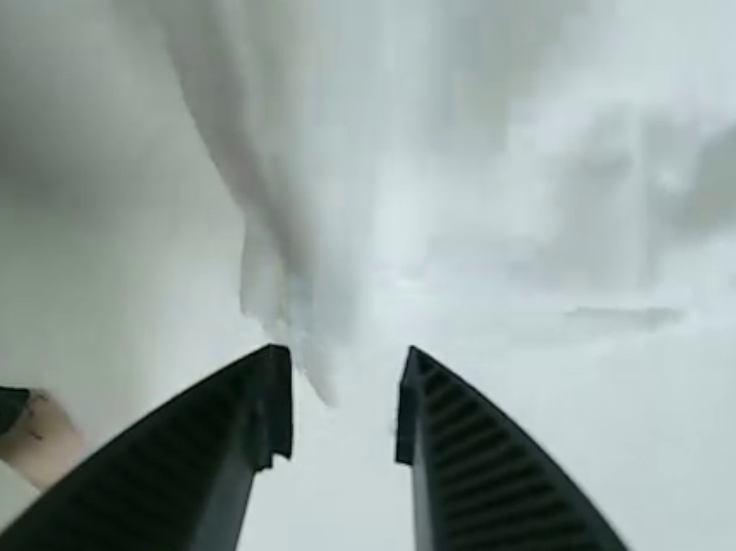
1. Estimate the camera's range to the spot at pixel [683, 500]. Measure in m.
0.189 metres
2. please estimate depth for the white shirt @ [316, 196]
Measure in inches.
6.1 inches
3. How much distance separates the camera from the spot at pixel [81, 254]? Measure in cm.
15.9 centimetres
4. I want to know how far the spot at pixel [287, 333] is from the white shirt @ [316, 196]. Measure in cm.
3.3 centimetres
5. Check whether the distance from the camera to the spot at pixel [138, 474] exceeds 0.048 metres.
Yep
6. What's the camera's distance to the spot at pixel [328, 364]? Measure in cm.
17.3 centimetres
